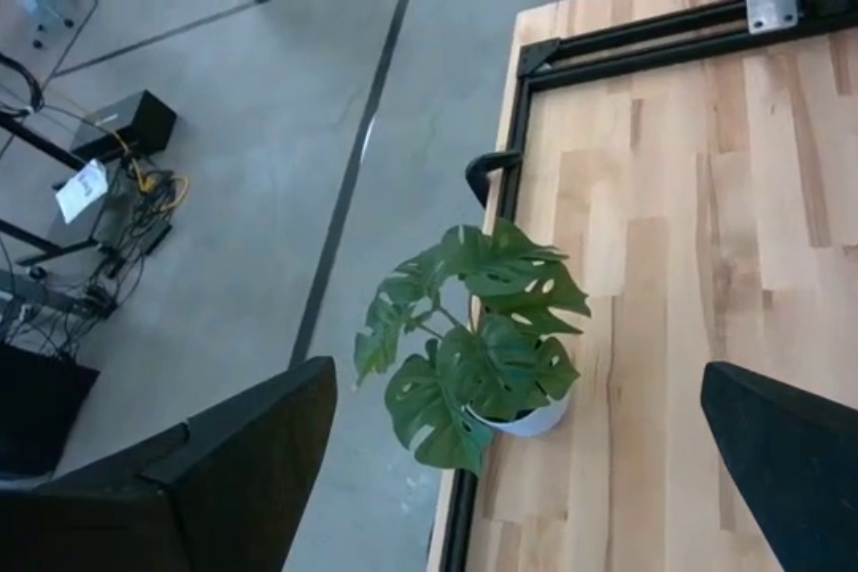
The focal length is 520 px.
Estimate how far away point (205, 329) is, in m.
2.133
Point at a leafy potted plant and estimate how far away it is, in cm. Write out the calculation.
Location: (475, 355)
Edges: (389, 414), (564, 257)
Apparent size = √((564 - 389)² + (414 - 257)²) = 235 px
Physical size ≈ 17.7 cm
Depth = focal length × physical size / apparent size = 520 × 17.7 / 235 = 39.2 cm
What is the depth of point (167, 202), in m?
2.664
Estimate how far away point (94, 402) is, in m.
2.236
